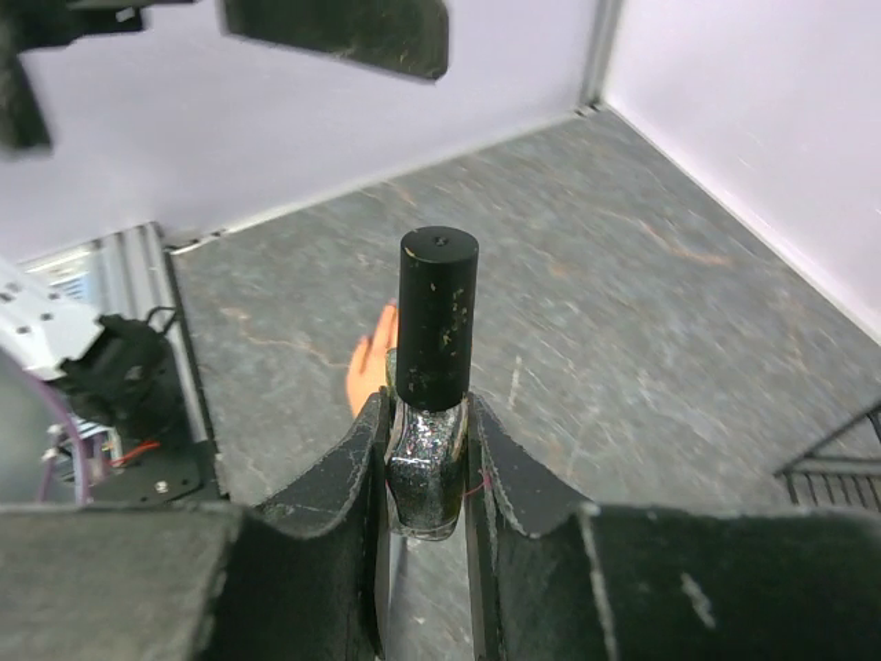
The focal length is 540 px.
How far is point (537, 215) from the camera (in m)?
0.731
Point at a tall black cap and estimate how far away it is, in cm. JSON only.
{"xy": [438, 320], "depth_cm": 10.0}
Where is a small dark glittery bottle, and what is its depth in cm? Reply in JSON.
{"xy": [424, 475], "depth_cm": 11.0}
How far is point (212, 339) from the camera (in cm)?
63.1
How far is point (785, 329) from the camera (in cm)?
61.3
